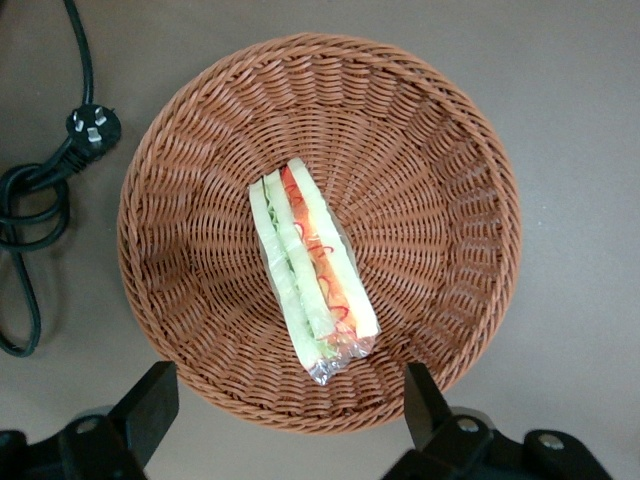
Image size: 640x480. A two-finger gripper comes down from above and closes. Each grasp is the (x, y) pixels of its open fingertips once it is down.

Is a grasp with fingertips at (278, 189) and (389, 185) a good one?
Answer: No

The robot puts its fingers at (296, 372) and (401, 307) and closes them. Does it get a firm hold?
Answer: Yes

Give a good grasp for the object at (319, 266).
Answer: [[258, 320], [381, 261]]

